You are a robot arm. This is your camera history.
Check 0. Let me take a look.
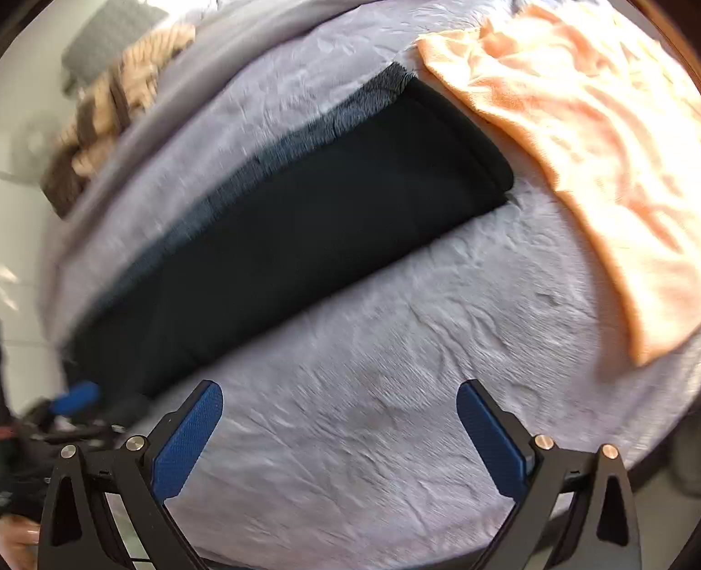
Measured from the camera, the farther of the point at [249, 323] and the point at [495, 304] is the point at [249, 323].
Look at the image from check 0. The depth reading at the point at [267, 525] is 19.4 centimeters.
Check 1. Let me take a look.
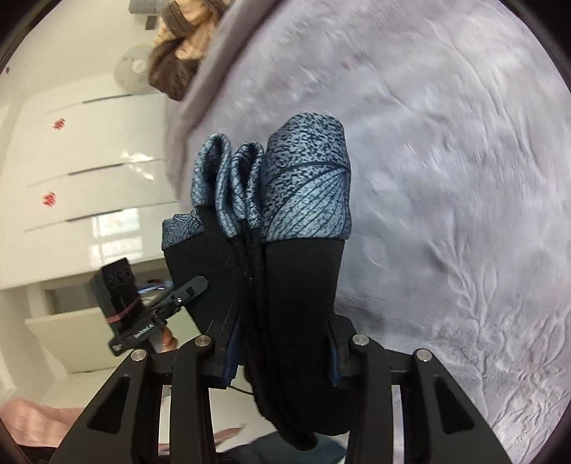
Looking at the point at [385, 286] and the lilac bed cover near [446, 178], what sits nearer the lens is the lilac bed cover near [446, 178].
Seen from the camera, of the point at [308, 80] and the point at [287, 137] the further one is the point at [308, 80].
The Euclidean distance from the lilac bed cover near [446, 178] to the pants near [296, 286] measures 10.0 centimeters.
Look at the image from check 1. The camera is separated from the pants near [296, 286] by 8.7 centimeters.
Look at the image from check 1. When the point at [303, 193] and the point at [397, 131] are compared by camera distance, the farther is the point at [397, 131].
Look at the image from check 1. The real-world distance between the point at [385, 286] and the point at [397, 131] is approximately 10.2 centimeters.
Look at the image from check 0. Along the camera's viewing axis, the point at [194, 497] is 22.5 centimeters out.
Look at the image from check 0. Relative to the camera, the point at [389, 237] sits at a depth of 20.7 centimeters.
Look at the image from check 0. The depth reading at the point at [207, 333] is 24.0 centimeters.
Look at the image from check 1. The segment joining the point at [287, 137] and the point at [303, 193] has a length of 2.7 centimeters.
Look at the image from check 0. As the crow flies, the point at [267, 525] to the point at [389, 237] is 29.8 centimeters.
